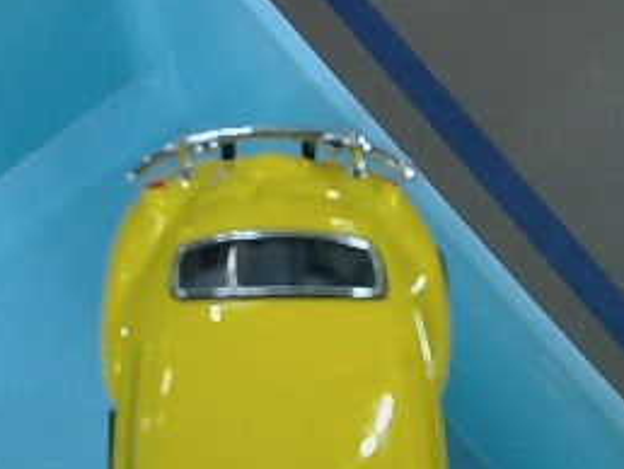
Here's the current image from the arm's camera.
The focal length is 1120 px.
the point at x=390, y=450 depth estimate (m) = 0.160
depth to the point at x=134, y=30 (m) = 0.288
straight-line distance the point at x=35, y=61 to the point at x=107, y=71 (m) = 0.033
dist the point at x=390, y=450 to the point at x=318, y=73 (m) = 0.084
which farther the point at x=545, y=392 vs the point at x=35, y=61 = point at x=35, y=61
